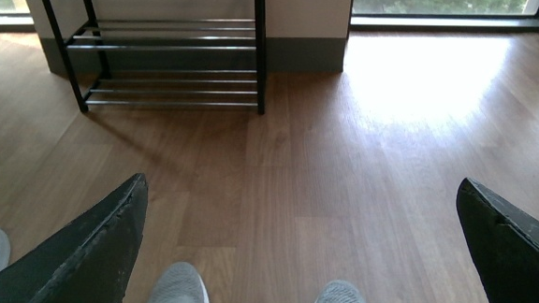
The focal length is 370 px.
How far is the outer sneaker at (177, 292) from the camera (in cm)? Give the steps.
Real size ≈ 7.7 cm
Edge pixels: (152, 292), (206, 292)
Size in pixels = 206 − 152 = 54 px
Distance = focal length × real size ÷ size in pixels = 370 × 7.7 ÷ 54 = 52.8 cm
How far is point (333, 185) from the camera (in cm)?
78.1
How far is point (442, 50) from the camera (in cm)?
133.7
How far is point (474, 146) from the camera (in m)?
0.89
